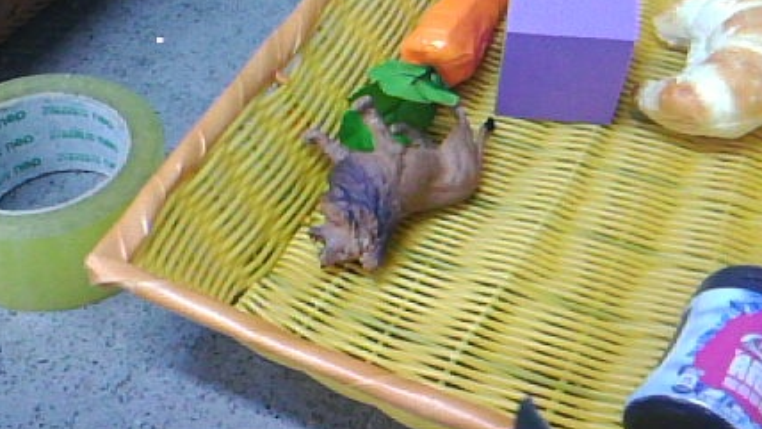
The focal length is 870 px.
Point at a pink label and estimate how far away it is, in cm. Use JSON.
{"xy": [759, 356], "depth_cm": 31.2}
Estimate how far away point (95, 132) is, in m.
0.432
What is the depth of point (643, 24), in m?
0.502
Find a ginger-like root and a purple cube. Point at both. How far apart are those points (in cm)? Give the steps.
Ginger-like root: pixel (390, 182), depth ~ 38.9 cm
Purple cube: pixel (574, 6), depth ~ 42.7 cm
Offset in the image plane ~ 12.8 cm
Depth offset = 42.7 - 38.9 = 3.8 cm
Distance = sqrt(offset in the image plane**2 + depth offset**2) = sqrt(12.8**2 + 3.8**2) = 13.4 cm
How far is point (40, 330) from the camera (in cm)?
38.8
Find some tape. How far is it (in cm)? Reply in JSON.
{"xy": [27, 134], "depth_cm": 43.1}
